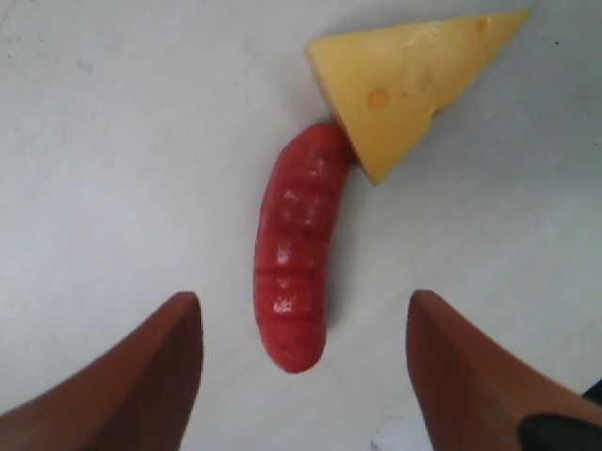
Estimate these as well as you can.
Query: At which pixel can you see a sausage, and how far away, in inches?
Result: (296, 254), 6 in
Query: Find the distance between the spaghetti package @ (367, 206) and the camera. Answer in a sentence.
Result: I'd need a view that shows the spaghetti package, and this one doesn't.
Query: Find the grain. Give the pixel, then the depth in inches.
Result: The camera can't see the grain from here.
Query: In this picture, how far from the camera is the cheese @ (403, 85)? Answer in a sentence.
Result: From the viewpoint of this photo, the cheese @ (403, 85) is 6 in away.
